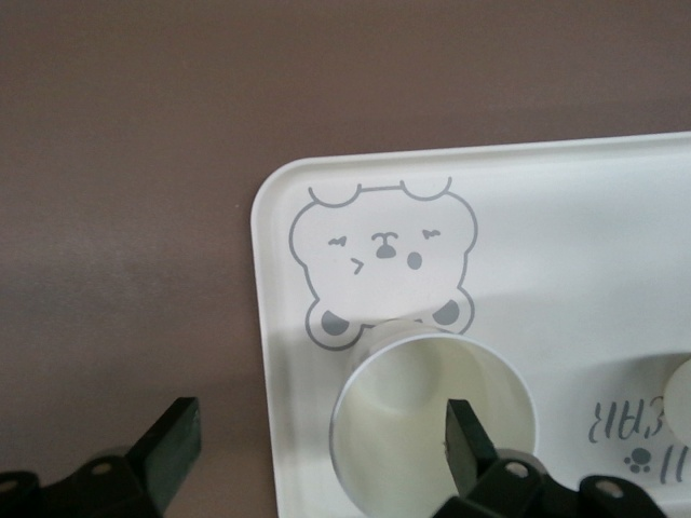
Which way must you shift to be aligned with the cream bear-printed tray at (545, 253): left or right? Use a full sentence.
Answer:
Relative to my fingers, the cream bear-printed tray is on my right.
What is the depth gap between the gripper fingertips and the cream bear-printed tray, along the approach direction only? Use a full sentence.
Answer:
Counting only the direction the gripper points, the cream bear-printed tray is ahead of the jaw tips by 0.08 metres.
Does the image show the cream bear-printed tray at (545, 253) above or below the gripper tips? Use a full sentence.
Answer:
In the image, the cream bear-printed tray at (545, 253) is above the gripper tips.
